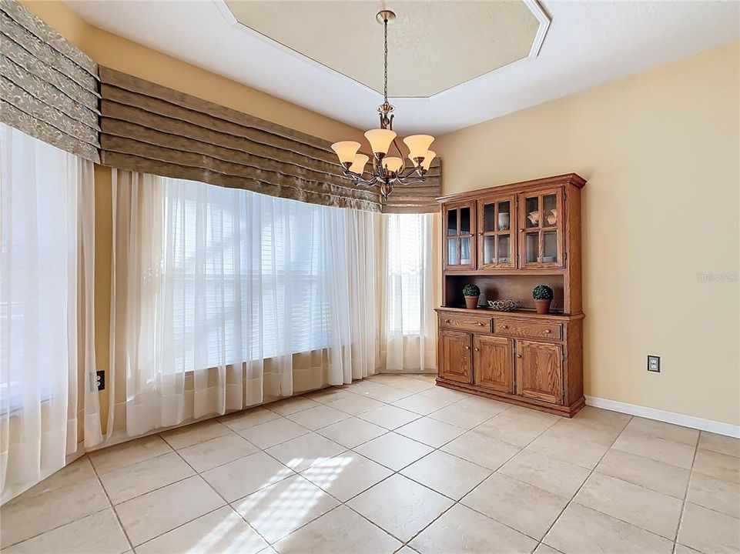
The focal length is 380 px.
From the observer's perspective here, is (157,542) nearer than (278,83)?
Yes

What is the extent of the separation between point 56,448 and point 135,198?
160 centimetres

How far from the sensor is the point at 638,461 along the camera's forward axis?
2340 millimetres

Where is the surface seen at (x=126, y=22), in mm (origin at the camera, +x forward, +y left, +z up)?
(2467, 1575, 1648)

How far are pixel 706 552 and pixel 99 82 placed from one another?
407 centimetres

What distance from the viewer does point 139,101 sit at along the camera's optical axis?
8.59ft

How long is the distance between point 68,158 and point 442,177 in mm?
3389

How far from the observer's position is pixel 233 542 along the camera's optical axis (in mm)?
1675

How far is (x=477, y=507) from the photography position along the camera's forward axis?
1904 millimetres

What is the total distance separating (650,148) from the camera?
3.01 meters

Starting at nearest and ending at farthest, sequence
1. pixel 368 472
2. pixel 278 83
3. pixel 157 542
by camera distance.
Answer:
pixel 157 542, pixel 368 472, pixel 278 83

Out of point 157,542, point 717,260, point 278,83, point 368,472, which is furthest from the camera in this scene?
point 278,83

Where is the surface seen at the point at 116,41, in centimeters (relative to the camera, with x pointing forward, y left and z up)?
(260, 173, 161)

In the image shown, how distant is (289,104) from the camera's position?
3.58 meters

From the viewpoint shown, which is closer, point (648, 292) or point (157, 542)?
point (157, 542)

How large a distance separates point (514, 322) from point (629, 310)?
35.0 inches

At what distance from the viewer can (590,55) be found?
2771 millimetres

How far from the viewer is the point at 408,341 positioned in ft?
14.5

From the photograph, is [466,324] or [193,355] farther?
[466,324]

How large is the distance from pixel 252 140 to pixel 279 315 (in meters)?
1.54

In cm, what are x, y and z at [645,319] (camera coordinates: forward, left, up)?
(304, -220, -34)

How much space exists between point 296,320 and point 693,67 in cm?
376

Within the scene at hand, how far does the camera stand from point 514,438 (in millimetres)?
2693
